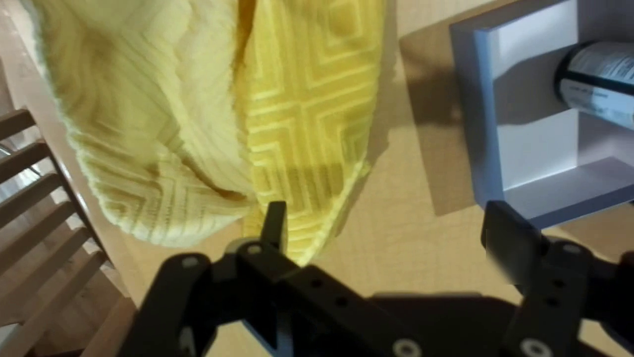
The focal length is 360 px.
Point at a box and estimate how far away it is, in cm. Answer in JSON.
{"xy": [551, 155], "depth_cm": 31.0}
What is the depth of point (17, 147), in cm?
47.3
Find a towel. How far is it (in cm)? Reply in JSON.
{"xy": [214, 90], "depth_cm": 24.0}
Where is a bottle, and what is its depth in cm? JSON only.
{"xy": [595, 70], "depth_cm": 24.2}
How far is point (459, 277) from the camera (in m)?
0.367
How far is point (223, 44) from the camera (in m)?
0.225
